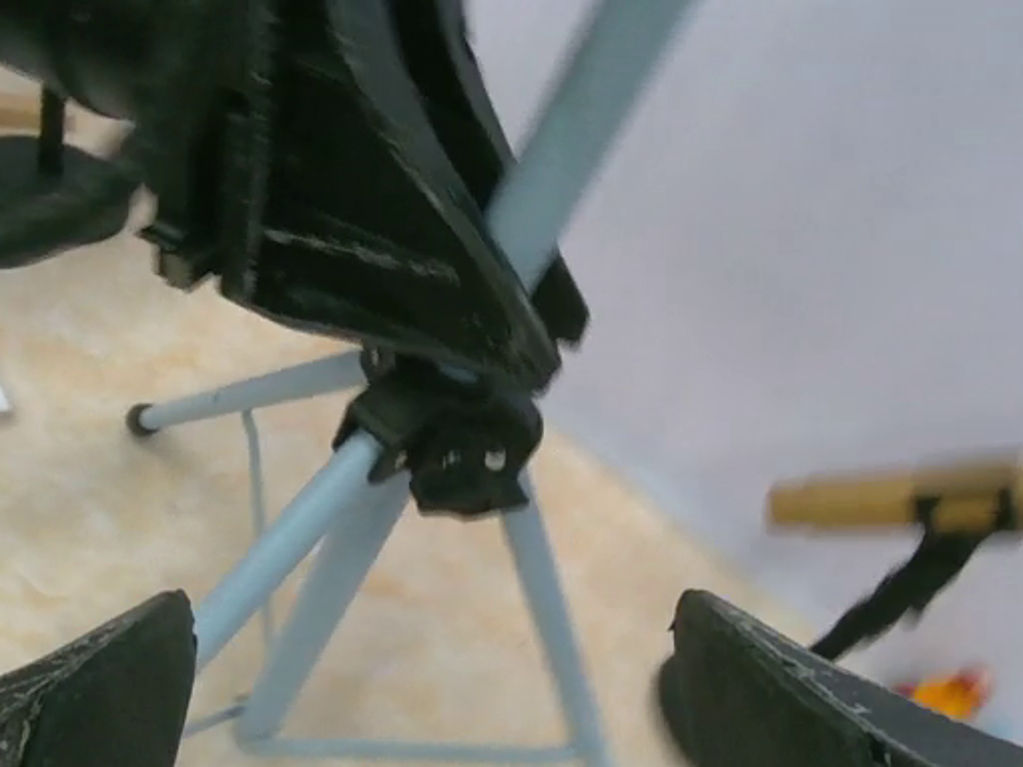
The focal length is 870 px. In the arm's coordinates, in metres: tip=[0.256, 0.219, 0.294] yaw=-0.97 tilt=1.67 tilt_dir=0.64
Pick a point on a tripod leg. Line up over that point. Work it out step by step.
Tripod leg: at (524, 527)
Going straight down, the gripper lands: below the picture
Gap right in the picture ≈ 0.058 m
Gap up in the picture ≈ 0.099 m
Picture right, in the arm's axes = (cos(yaw), sin(yaw)) = (cos(-0.97), sin(-0.97)) = (0.565, -0.825)
Picture up, in the arm's axes = (-sin(yaw), cos(yaw)) = (0.825, 0.565)
Move = gap right × picture right + gap up × picture up = 0.058 × (0.565, -0.825) + 0.099 × (0.825, 0.565) = (0.114, 0.008) m
Target = tip + move = (0.256, 0.219) + (0.114, 0.008) = (0.370, 0.227) m
Length of the move = √(0.114² + 0.008²) = 0.114 m
Lined up before the move (within 0.02 m)? 0.114 ≥ 0.02, so no
